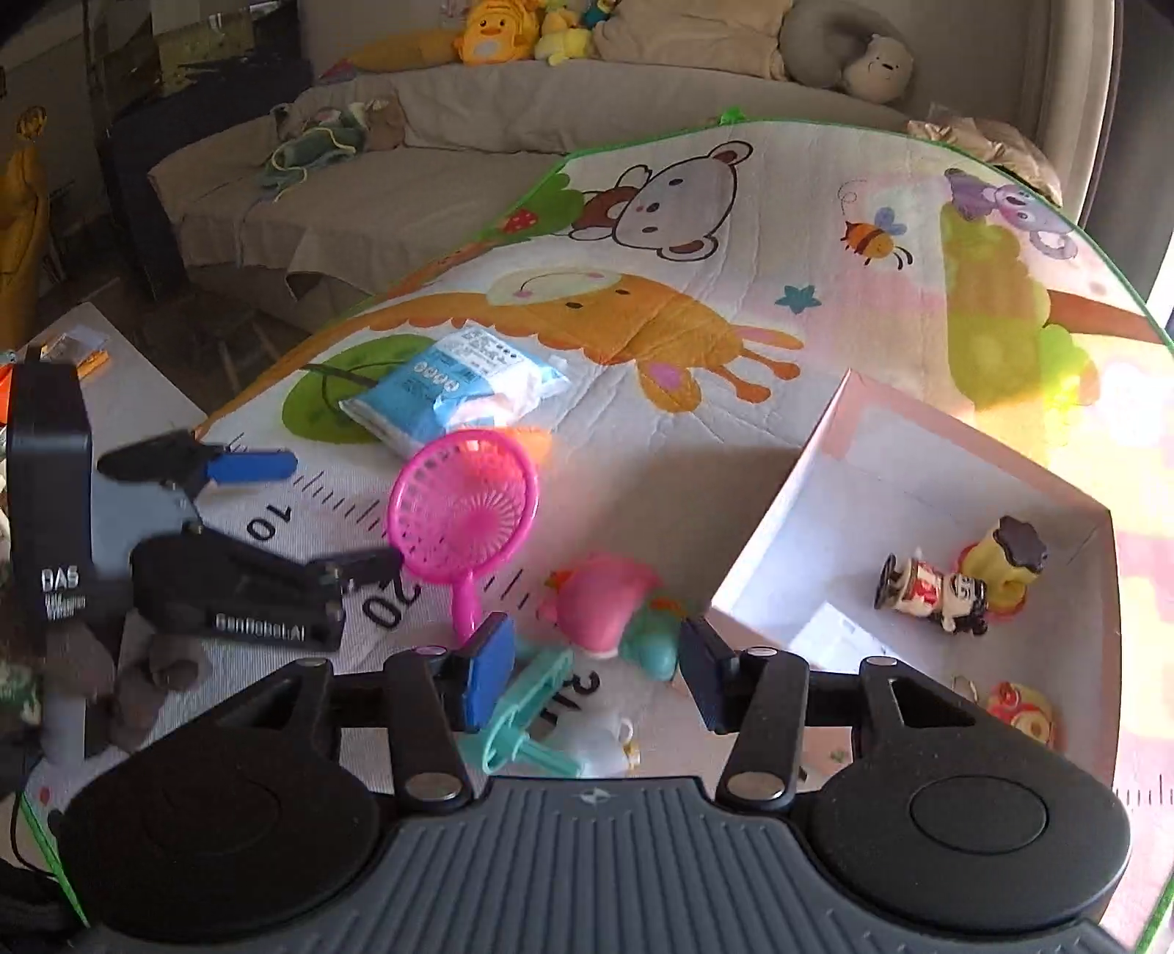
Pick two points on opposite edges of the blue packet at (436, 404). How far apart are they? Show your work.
True size ≈ 10.8 cm
Edges: (379, 438), (527, 351)
Size in pixels = √((527 - 379)² + (438 - 351)²) = 172 px
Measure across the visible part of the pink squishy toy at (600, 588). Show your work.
True size ≈ 4.3 cm
Edges: (568, 639), (621, 556)
Size in pixels = √((621 - 568)² + (639 - 556)²) = 98 px
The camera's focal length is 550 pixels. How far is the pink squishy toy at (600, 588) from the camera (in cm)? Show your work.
Depth = focal length × true size / size in pixels = 550 × 4.3 / 98 = 24.1 cm
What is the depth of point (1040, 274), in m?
0.35
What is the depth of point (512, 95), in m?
1.20
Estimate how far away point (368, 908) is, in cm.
3.5
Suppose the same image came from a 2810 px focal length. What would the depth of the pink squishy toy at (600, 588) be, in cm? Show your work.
Depth = focal length × true size / size in pixels = 2810 × 4.3 / 98 = 123.3 cm
